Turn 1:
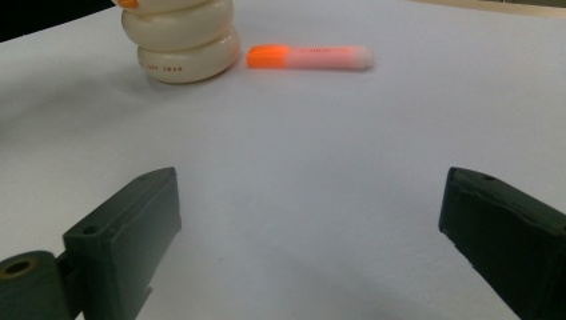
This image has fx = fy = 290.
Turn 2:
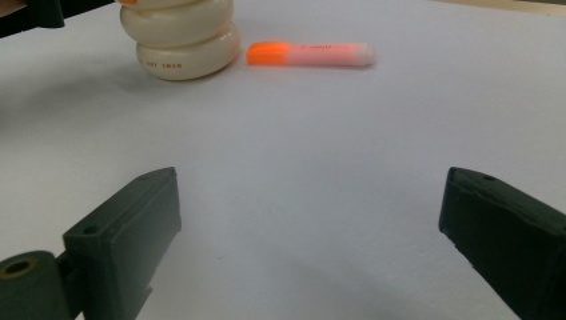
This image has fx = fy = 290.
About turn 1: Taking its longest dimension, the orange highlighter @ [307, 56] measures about 118 mm.
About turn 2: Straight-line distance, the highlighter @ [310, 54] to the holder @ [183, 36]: 111 mm.
